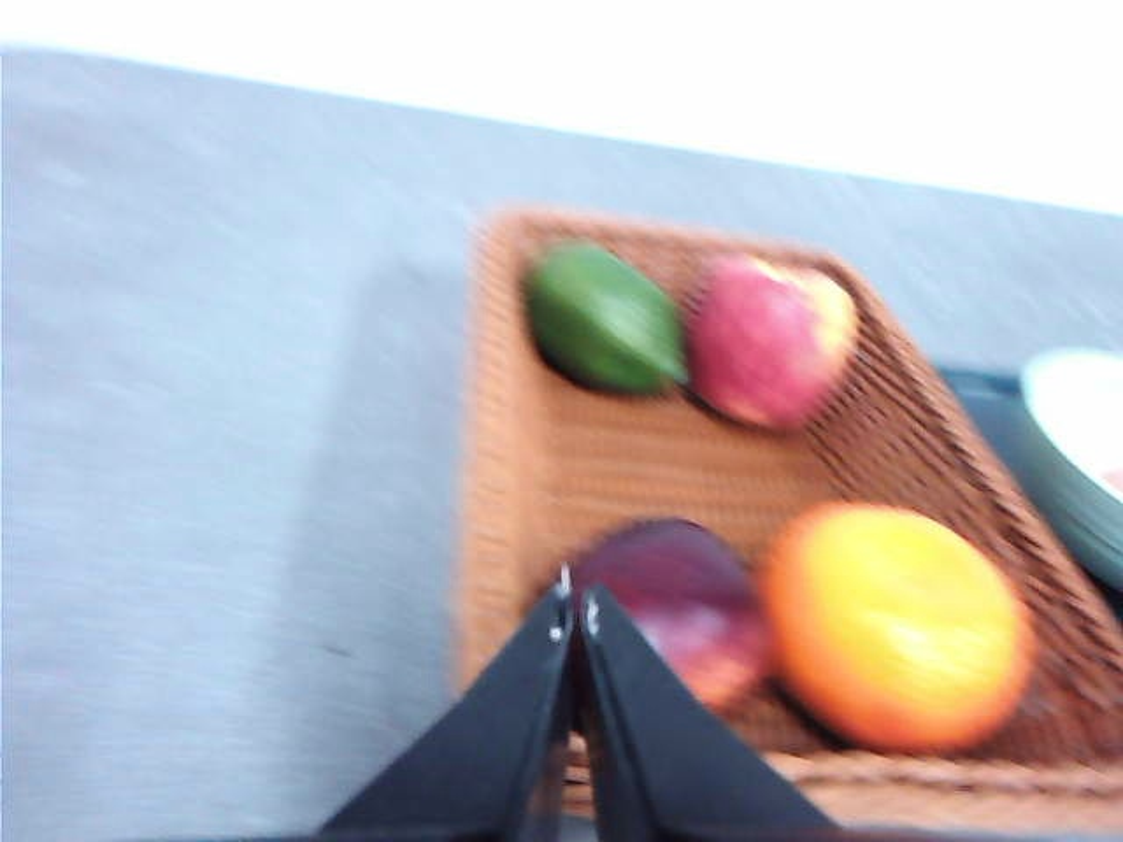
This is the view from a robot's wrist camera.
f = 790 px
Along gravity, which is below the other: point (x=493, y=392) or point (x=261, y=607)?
point (x=261, y=607)
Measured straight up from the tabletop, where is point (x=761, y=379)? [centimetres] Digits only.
4.8
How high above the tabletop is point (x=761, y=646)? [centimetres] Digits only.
5.7
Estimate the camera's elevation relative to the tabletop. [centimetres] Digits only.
23.2
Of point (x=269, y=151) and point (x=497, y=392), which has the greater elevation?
point (x=497, y=392)
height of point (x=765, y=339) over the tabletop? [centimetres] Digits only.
6.4
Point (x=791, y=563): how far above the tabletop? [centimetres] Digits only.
5.8
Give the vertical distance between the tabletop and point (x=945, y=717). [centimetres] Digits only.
5.4
